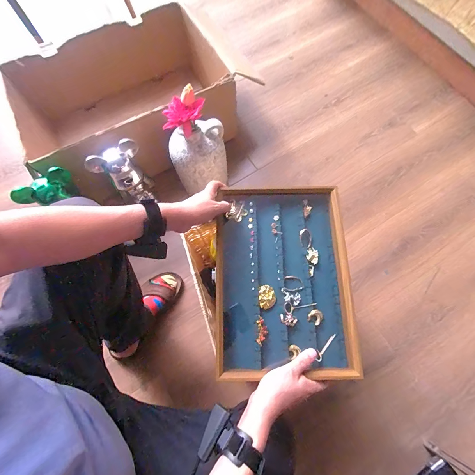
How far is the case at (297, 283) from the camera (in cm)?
48.5
